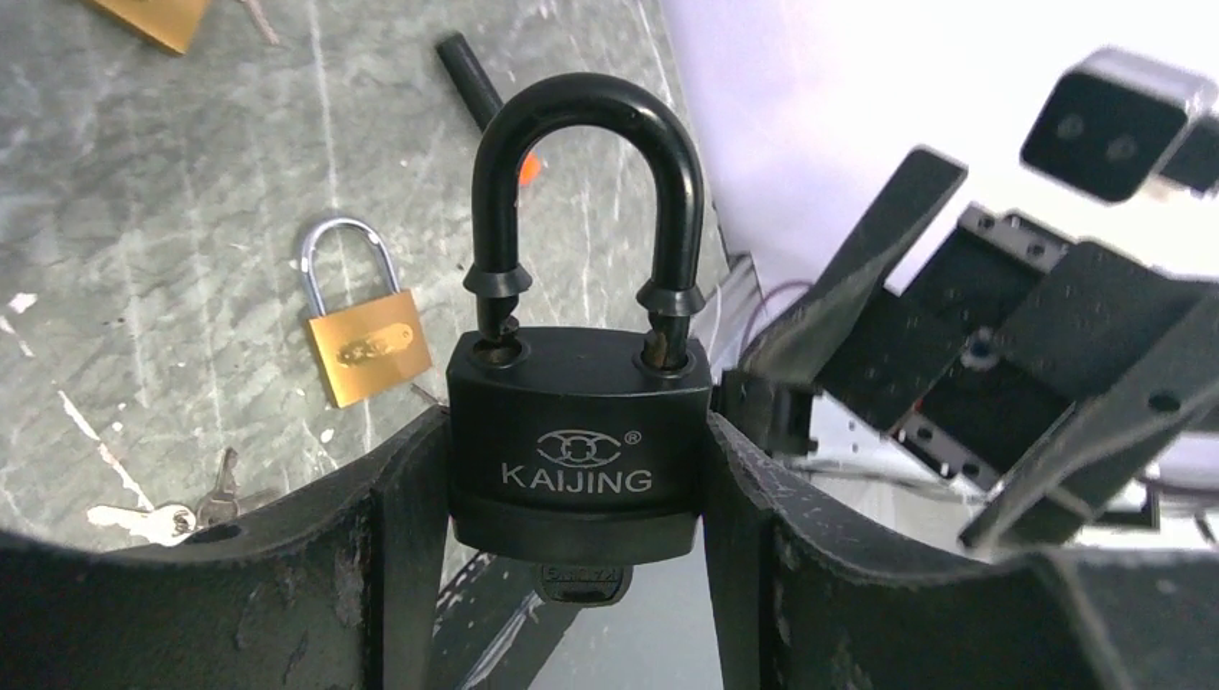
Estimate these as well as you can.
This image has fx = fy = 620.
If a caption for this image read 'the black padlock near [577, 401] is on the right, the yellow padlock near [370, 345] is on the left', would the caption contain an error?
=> No
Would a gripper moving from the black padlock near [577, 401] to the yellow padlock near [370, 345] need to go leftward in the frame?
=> Yes
